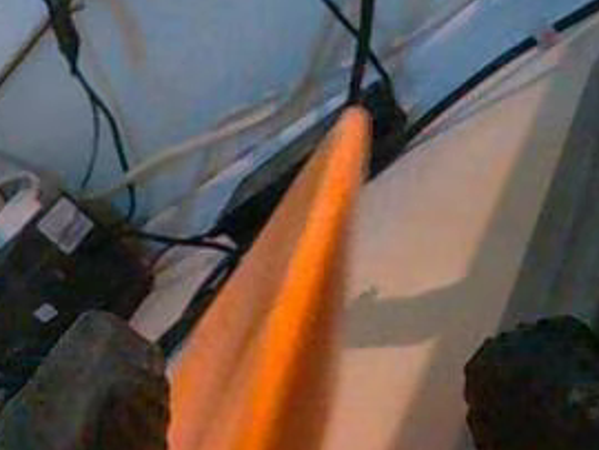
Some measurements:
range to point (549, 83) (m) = 0.440
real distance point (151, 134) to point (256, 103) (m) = 0.104
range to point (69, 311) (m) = 0.668
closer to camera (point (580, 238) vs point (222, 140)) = point (580, 238)
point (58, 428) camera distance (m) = 0.072
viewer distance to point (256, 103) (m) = 0.588
